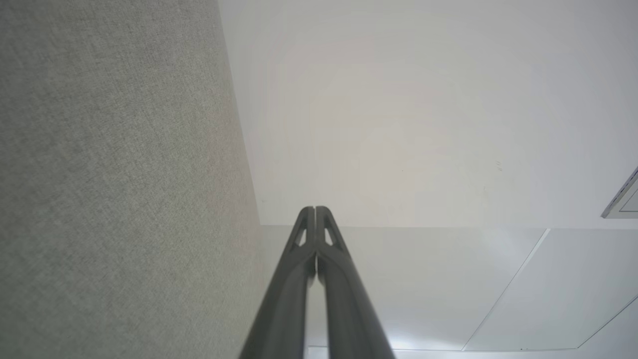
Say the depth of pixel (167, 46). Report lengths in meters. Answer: 0.198 m
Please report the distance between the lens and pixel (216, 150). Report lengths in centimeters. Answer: 28.5 cm
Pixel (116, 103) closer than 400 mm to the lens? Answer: yes
